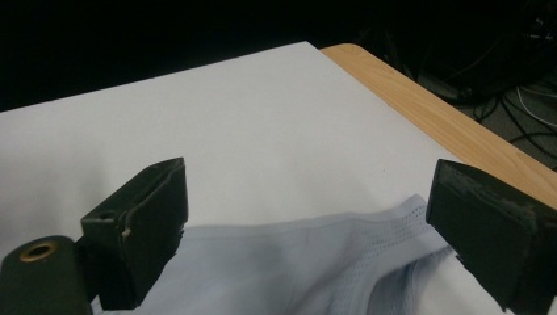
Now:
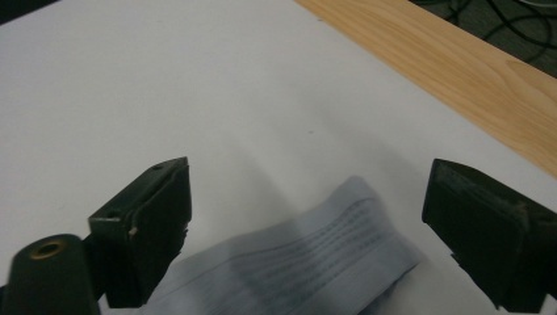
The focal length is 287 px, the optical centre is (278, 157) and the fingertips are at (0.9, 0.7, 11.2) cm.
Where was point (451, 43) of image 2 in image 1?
[477, 136]
